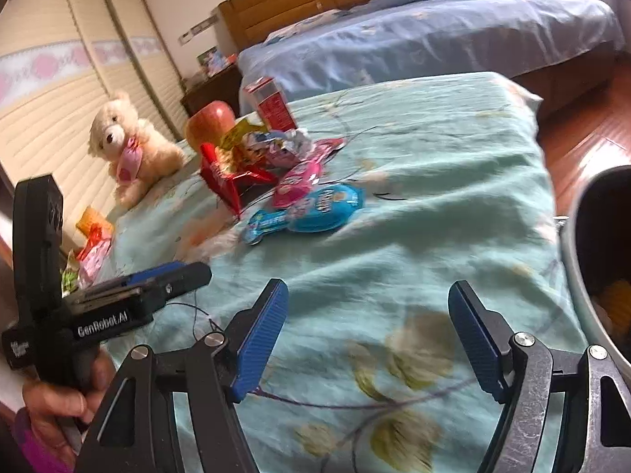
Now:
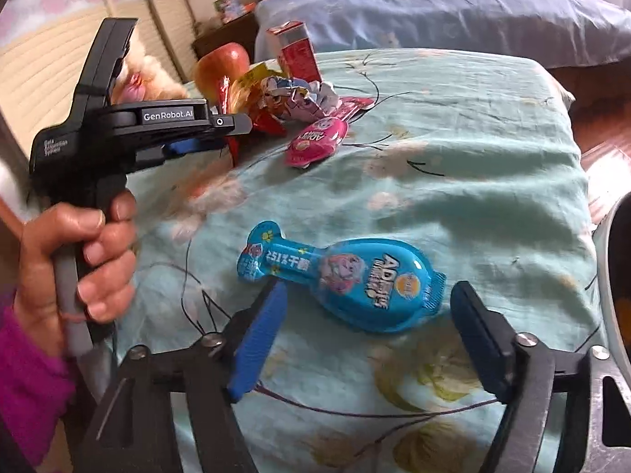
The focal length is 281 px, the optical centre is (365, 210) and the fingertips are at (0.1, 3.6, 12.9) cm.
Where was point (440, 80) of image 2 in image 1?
[403, 110]
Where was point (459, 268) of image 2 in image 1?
[420, 274]
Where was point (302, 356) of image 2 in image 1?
[292, 360]
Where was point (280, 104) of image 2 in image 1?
[261, 156]
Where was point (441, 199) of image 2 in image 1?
[400, 218]
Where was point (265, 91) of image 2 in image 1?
[247, 146]
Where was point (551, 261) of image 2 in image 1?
[505, 255]
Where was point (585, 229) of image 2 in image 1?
[542, 219]
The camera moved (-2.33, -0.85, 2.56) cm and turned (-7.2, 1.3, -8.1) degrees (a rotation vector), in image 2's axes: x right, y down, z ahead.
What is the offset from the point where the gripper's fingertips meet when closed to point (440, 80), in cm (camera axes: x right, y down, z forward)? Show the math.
Match in image 1: (403, 110)
Lens distortion: too large to triangulate
Estimated depth ≈ 25.6 cm
Right of the camera ≈ 7.5 cm
Down from the camera ≈ -13.1 cm
From the fingertips = (right, down, depth) - fingertips = (7.5, -13.1, 25.6) - (0.1, 3.6, 12.9) = (7.4, -16.7, 12.7) cm
Between the fingers? no
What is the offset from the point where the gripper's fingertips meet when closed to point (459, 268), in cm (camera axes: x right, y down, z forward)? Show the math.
Match in image 1: (420, 274)
Lens distortion: small
With the camera's turn undone = (420, 274) rotated by (7.2, -1.3, 8.1) degrees = (405, 244)
Disparity in x = 405 - 459 = -54 px
Pixels from centre = 405 - 365 = 40 px
Depth = (focal length · move right - pixels from centre · move ahead) / disparity = (281 · (-2.33) - 40 · 2.56) / (-54) = (-654.73 - 102.4) / (-54) = -757.13 / (-54) = 14.0 cm
Right of the camera ≈ 4.9 cm
Down from the camera ≈ 3.1 cm
From the fingertips = (right, down, depth) - fingertips = (4.9, 3.1, 14.0) - (0.1, 3.6, 12.9) = (4.8, -0.5, 1.1) cm
Between the fingers? maybe
